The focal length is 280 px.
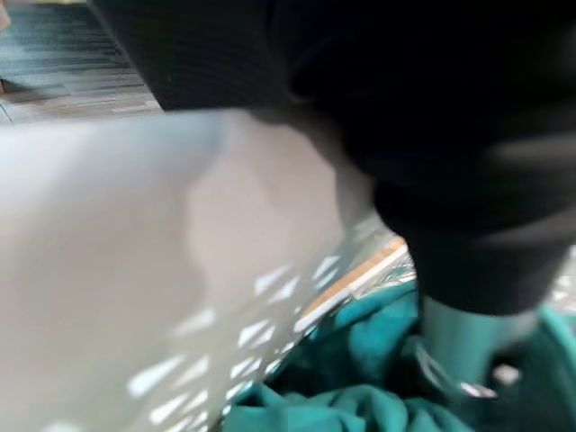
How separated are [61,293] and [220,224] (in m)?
0.030

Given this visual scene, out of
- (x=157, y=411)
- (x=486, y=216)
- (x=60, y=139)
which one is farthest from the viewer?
(x=157, y=411)

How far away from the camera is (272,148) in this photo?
0.210 ft

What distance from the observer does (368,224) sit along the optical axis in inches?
2.72

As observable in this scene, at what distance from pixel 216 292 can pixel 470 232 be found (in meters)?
0.061

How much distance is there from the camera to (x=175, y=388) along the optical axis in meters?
0.084

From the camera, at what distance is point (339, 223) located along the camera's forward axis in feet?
0.285

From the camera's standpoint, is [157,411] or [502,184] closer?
[502,184]

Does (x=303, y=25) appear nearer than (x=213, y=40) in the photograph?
Yes

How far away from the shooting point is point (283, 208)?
7.2cm

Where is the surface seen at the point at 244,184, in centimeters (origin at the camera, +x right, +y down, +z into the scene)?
(-1.1, -1.1, 6.3)

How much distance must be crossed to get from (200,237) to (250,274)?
0.019m

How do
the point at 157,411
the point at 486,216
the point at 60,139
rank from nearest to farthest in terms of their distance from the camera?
1. the point at 60,139
2. the point at 486,216
3. the point at 157,411

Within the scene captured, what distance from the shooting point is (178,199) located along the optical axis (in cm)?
5.5

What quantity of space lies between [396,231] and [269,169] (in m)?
0.040

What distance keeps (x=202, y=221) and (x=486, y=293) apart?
60mm

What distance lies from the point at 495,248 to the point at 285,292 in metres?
0.056

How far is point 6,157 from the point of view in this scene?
0.038 m

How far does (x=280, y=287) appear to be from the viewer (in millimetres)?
86

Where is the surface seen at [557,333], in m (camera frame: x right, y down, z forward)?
(0.070, 0.027, 0.074)

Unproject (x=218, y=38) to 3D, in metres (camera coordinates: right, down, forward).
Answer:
(-0.027, -0.069, 0.100)

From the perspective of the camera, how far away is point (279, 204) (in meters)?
0.071

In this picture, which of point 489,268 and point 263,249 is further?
point 263,249
